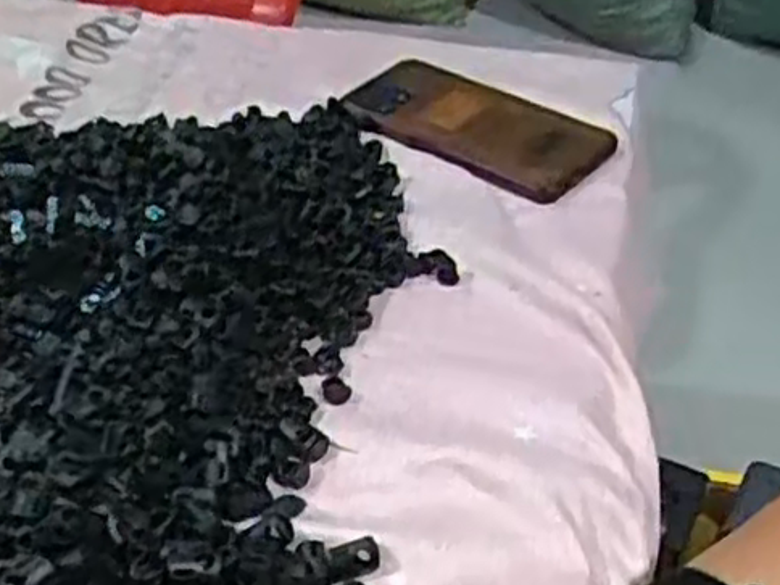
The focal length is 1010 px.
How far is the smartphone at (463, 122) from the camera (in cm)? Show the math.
Opposite edges: (354, 88), (589, 176)
Actual span across the view ~ 15.2 cm
Span in pixels = sqrt((589 - 354)**2 + (176 - 88)**2) = 251 px
Distance from the camera = focal length * actual span / span in pixels = 1010 * 15.2 / 251 = 61.2 cm
